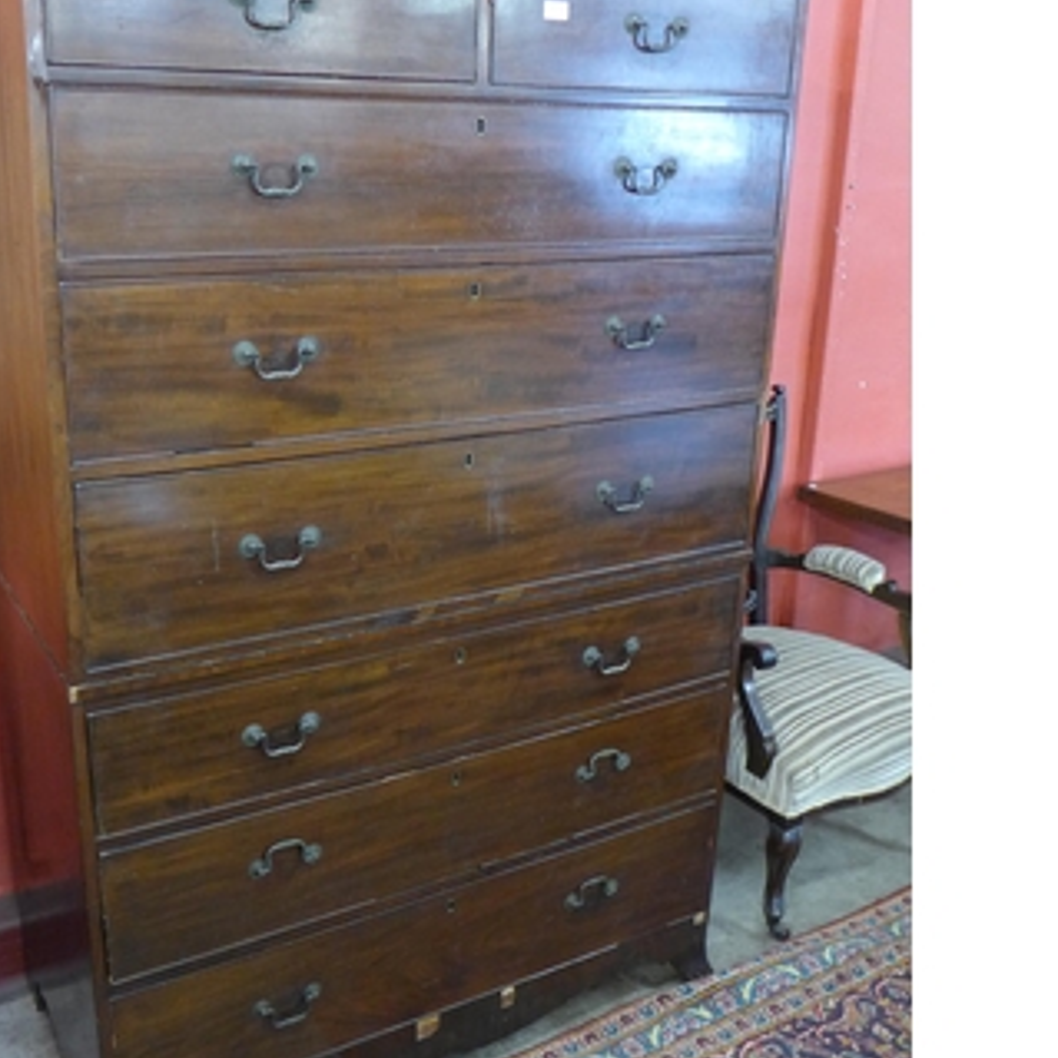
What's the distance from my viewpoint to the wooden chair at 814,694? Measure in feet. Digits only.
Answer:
9.2
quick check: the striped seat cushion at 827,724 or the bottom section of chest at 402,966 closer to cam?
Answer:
bottom section of chest
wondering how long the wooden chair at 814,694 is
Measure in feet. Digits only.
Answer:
3.3
